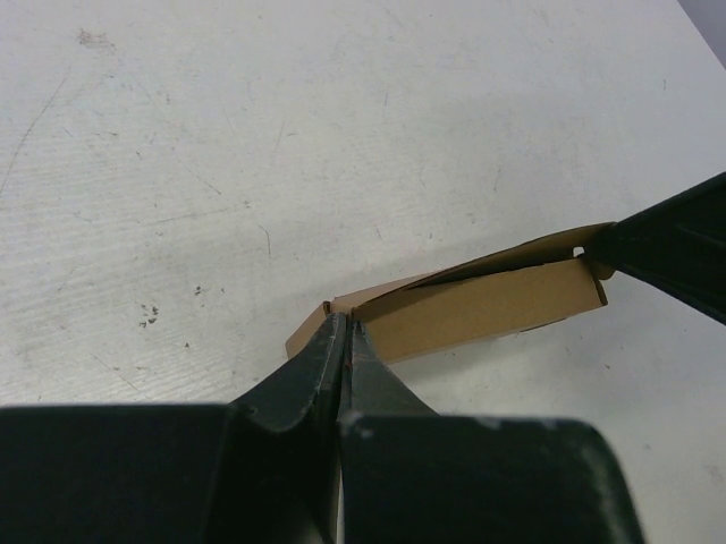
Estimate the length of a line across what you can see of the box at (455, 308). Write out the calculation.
Actual size ≈ 3.0 cm
Opposite edges: (444, 270), (465, 342)
Size in the image = √((465 - 444)² + (342 - 270)²) = 75 px
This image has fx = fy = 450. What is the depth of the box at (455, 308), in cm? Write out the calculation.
Distance = focal length · actual size / size in the image = 450 · 3.0 / 75 = 18.0 cm
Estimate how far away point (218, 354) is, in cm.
22.1
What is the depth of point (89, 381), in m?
0.20
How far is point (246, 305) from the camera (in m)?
0.23
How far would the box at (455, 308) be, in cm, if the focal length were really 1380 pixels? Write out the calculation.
Distance = focal length · actual size / size in the image = 1380 · 3.0 / 75 = 55.2 cm
